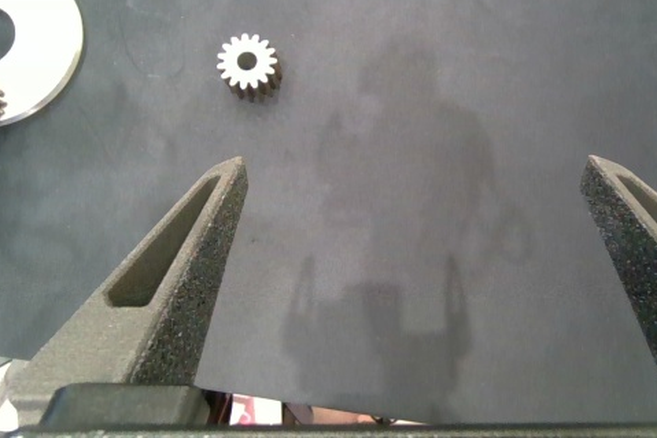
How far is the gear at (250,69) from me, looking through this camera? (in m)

The estimated depth of the gear at (250,69) from the camera is 0.331 m.

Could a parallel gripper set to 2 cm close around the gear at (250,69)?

no

